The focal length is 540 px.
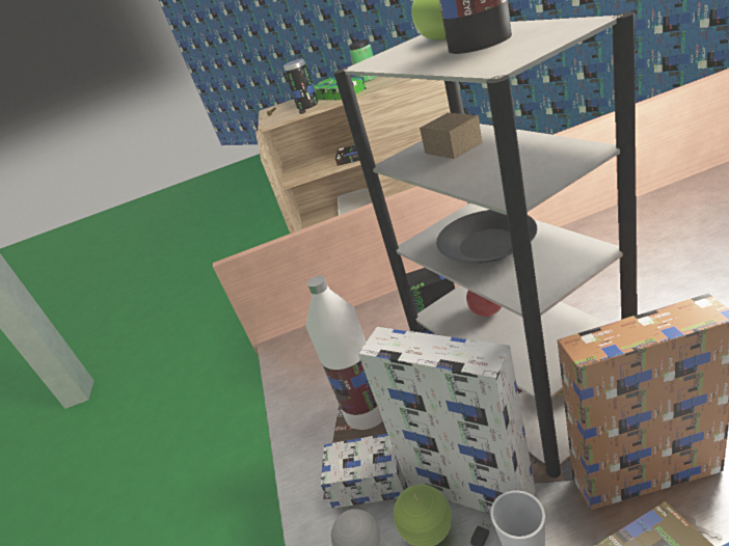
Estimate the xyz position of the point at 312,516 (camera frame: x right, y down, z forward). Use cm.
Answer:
(-8.6, 39.7, 87.9)

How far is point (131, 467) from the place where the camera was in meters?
2.077

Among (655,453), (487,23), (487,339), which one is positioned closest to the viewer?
(487,23)

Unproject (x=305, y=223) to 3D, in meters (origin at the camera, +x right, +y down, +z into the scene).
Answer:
(-0.218, -0.183, 1.997)

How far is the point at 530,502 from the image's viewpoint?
700mm

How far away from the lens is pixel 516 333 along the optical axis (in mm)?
877

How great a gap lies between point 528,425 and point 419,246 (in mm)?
349

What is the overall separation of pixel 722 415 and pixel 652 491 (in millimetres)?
148

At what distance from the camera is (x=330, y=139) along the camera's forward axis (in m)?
1.997

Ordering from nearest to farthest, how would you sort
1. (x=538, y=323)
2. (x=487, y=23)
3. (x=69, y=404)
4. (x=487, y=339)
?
(x=487, y=23) < (x=538, y=323) < (x=487, y=339) < (x=69, y=404)

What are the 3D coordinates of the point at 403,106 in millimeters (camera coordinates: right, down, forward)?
(123, -526, 1707)

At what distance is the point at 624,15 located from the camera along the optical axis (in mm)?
580

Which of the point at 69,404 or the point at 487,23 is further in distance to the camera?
the point at 69,404

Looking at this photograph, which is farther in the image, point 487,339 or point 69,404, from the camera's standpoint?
point 69,404

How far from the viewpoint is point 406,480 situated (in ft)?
2.825

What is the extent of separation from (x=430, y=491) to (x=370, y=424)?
9.21 inches

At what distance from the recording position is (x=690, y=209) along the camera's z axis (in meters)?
1.296

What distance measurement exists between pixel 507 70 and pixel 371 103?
1.206m

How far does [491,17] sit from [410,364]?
419 millimetres

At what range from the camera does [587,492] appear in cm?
75.7

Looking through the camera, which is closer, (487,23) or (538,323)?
(487,23)

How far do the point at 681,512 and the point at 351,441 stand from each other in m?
0.479

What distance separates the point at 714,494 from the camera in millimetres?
742
